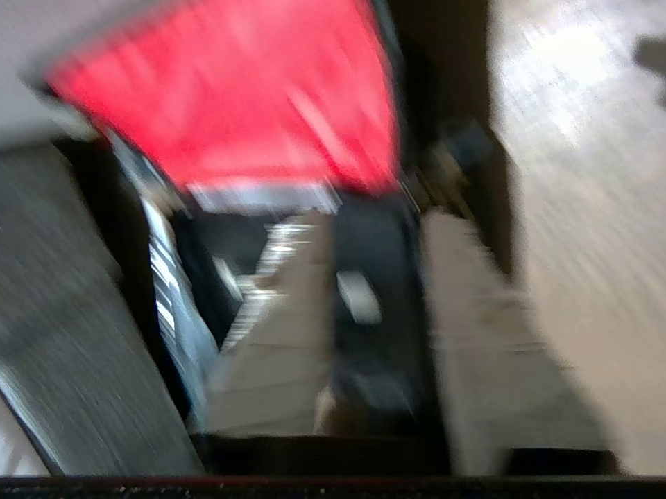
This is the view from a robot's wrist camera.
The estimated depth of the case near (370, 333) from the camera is 41.6 cm.
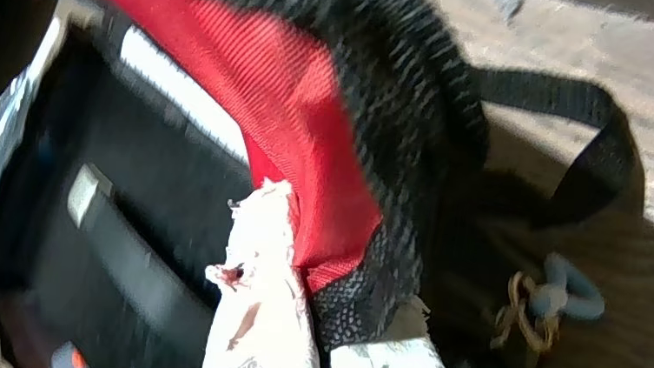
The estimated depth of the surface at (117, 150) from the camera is 33.0 cm.
